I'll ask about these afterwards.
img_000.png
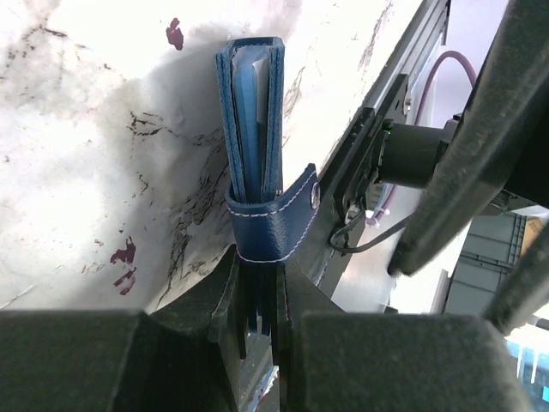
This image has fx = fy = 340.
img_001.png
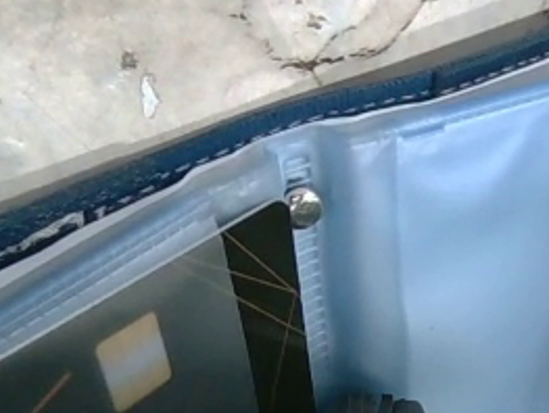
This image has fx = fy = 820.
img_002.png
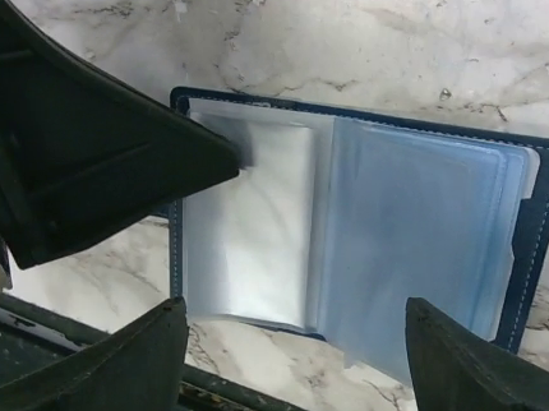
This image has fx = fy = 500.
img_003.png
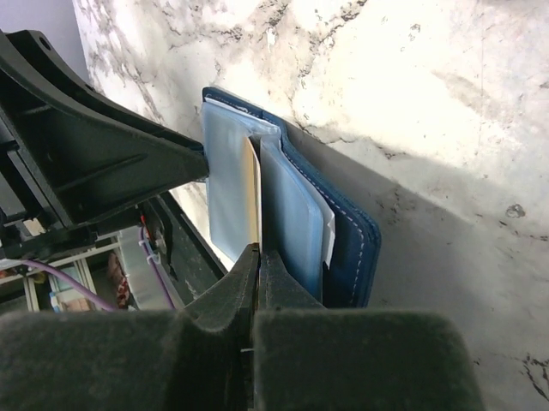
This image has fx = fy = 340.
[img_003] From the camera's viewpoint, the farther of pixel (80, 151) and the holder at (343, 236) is pixel (80, 151).
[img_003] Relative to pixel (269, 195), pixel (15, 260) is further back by 8.5 in.
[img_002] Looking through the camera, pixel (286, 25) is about 7.7 in away.
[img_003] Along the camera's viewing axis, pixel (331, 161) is 5.2 in out.
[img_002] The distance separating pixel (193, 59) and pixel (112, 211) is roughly 2.9 in.
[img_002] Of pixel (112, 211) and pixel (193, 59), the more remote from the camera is pixel (193, 59).
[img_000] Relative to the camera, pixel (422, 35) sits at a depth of 16.7 in.
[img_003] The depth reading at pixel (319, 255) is 4.7 in.
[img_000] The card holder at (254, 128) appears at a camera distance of 3.7 in.
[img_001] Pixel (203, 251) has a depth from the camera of 4.1 in.
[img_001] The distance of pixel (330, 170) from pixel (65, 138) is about 1.4 in.
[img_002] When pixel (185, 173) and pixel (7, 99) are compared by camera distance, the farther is pixel (185, 173).
